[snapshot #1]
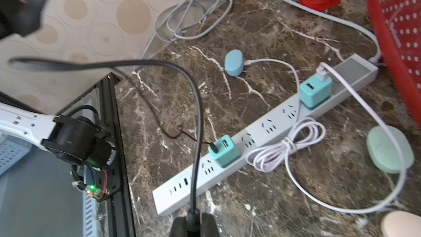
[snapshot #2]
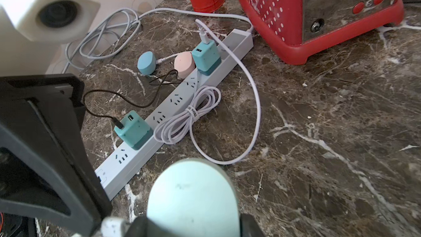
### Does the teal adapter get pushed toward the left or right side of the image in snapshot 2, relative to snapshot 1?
left

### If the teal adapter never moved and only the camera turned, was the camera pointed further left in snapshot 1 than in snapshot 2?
yes

